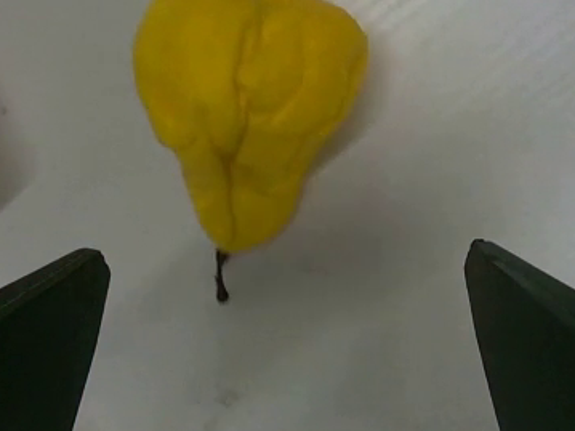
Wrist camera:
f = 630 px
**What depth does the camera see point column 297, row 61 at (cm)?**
around 14.9 centimeters

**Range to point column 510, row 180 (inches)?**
around 7.7 inches

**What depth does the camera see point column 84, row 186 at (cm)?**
around 23.1 centimeters

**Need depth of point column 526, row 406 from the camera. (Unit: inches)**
around 4.3 inches

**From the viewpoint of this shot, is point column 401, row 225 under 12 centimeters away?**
no

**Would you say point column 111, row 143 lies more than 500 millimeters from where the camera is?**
no

